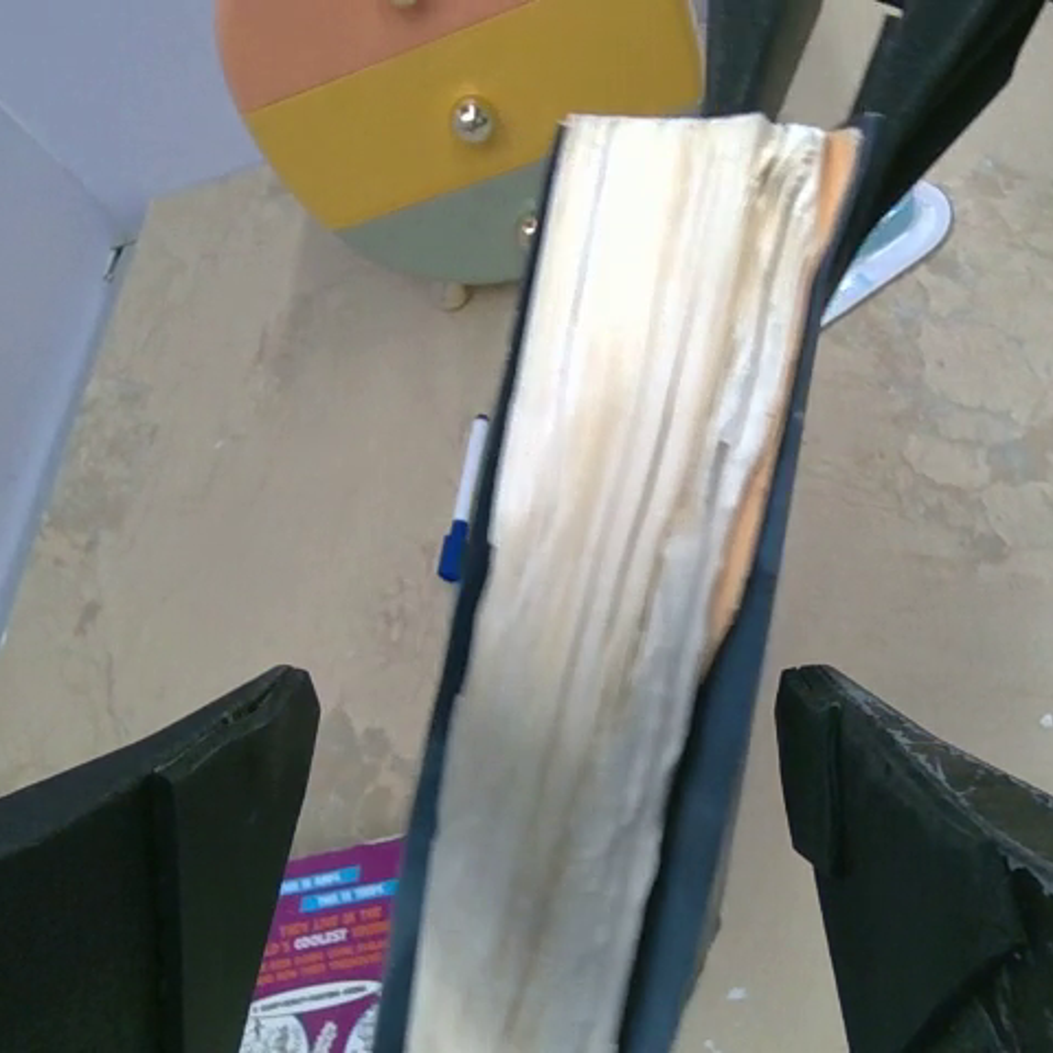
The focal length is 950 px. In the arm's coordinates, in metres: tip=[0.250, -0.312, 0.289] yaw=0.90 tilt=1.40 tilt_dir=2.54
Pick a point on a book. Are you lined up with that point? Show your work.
Book: pixel (692, 202)
Spot straight below the gripper: (556, 695)
Offset right in the image: about 0.040 m
Offset up in the image: about 0.036 m
Image right, in the arm's axes = (cos(yaw), sin(yaw)) = (cos(0.90), sin(0.90)) = (0.622, 0.783)
Image up, in the arm's axes = (-sin(yaw), cos(yaw)) = (-0.783, 0.622)
Move = offset right * image right + offset up * image up = 0.040 * (0.622, 0.783) + 0.036 * (-0.783, 0.622) = (-0.003, 0.054) m
Target = tip + move = (0.250, -0.312) + (-0.003, 0.054) = (0.247, -0.258) m
Distance to move = sqrt((-0.003)^2 + 0.054^2) = 0.054 m
Lined up (within 0.02 m)? 0.054 >= 0.02, so no
